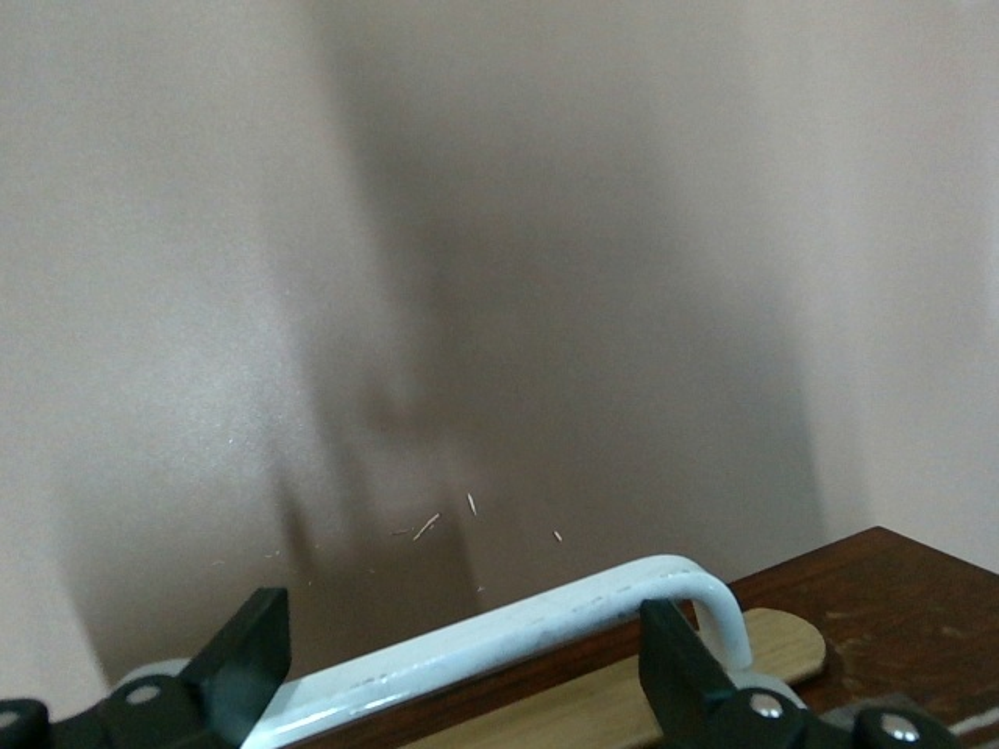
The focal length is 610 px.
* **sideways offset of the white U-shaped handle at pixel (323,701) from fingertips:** Left 2.8cm.
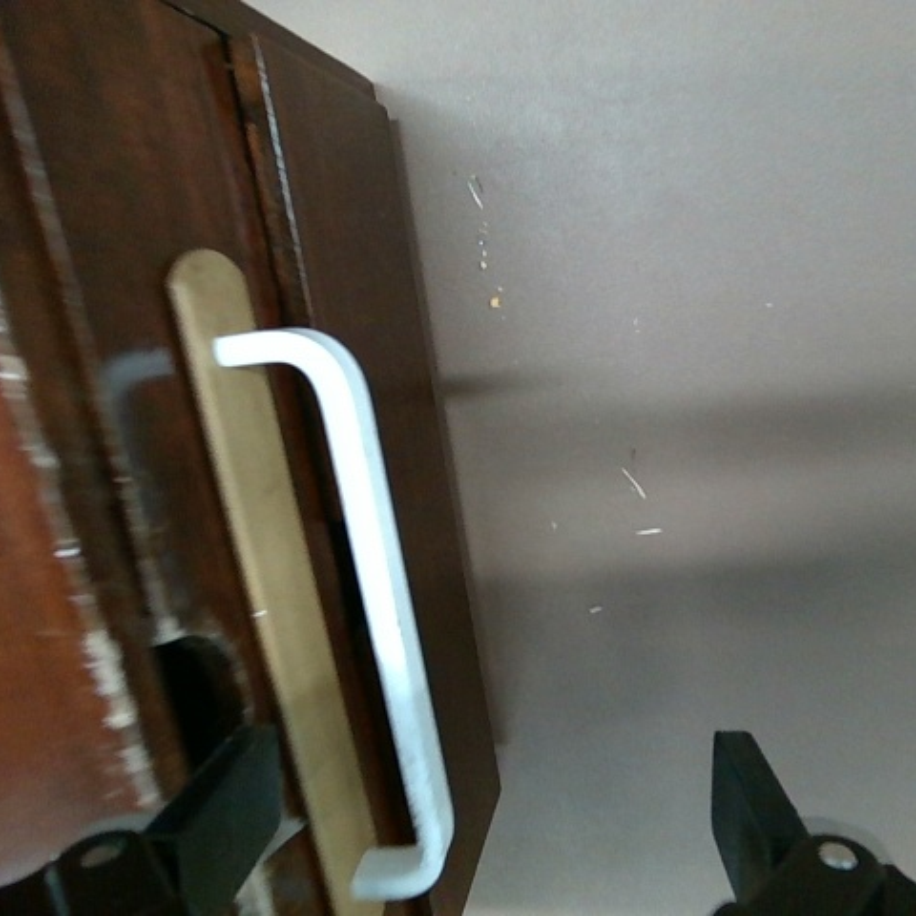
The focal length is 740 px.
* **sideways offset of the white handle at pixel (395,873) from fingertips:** Left 3.2cm.
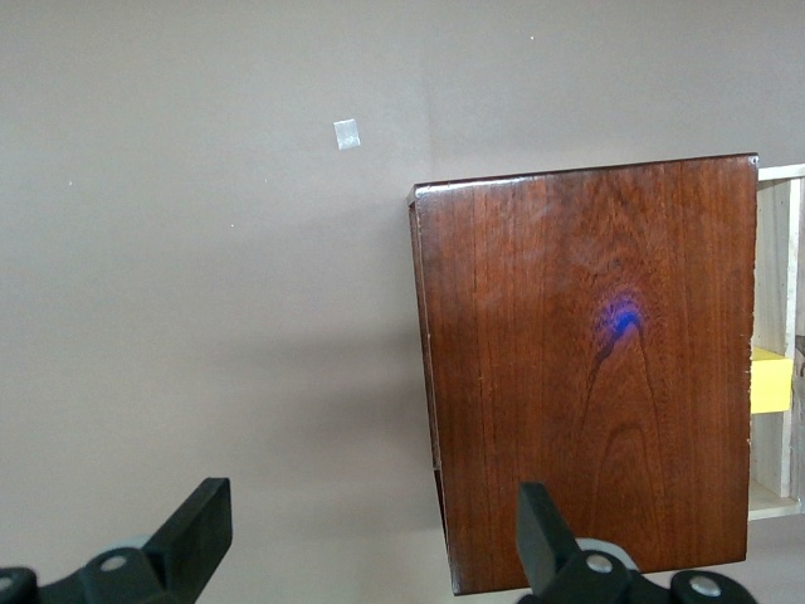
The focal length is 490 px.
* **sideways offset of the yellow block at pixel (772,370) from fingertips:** Right 33.3cm.
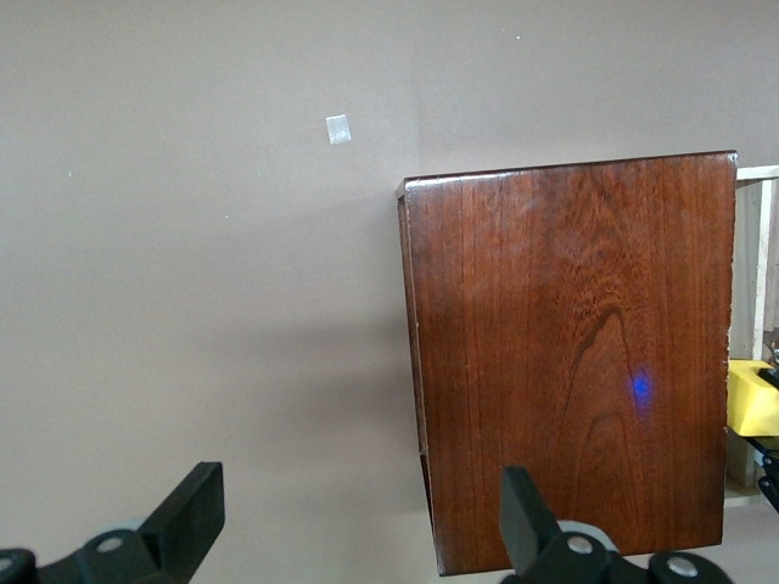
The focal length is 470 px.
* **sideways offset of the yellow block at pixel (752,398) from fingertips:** Right 30.8cm.
